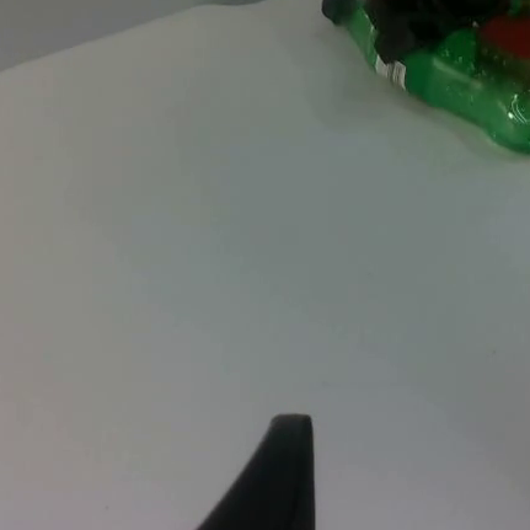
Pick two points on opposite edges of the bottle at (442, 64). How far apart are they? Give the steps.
Real size ~ 6.1 cm
Opposite edges: (423, 99), (462, 29)
Size in the image = sqrt((462 - 423)**2 + (99 - 29)**2) = 80 px
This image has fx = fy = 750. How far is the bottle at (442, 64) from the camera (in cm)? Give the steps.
Depth = focal length * real size / size in the image = 750 * 6.1 / 80 = 57.2 cm
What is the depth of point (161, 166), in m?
0.595
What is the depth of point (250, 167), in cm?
58.5
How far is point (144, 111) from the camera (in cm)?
64.3
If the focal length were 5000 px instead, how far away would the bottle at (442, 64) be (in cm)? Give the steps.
Depth = focal length * real size / size in the image = 5000 * 6.1 / 80 = 381.2 cm
